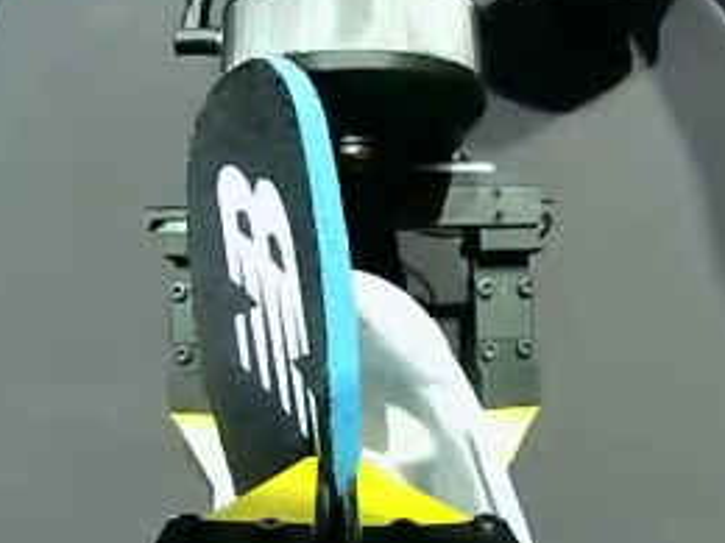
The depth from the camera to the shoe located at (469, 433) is 143 millimetres.
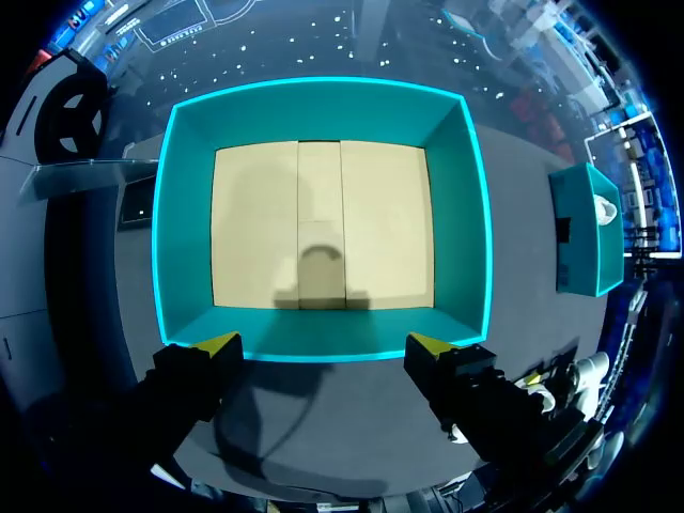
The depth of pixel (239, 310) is 314 millimetres.
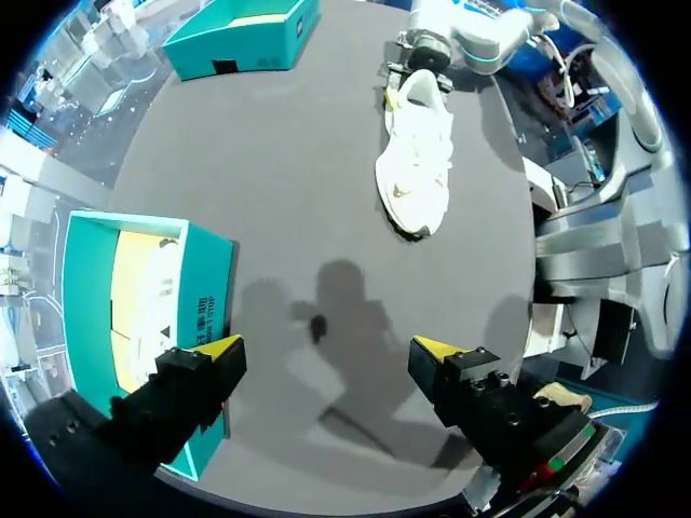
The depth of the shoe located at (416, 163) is 286 millimetres.
